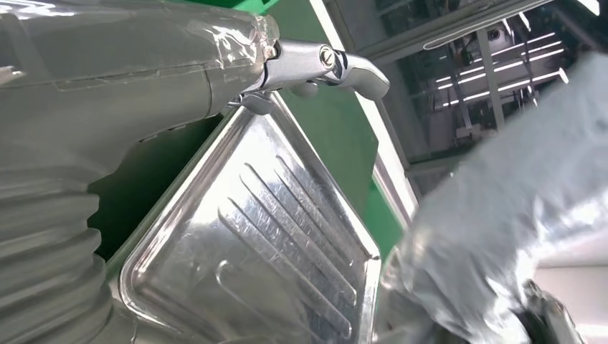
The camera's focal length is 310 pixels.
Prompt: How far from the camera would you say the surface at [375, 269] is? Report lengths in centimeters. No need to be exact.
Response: 46 centimeters.

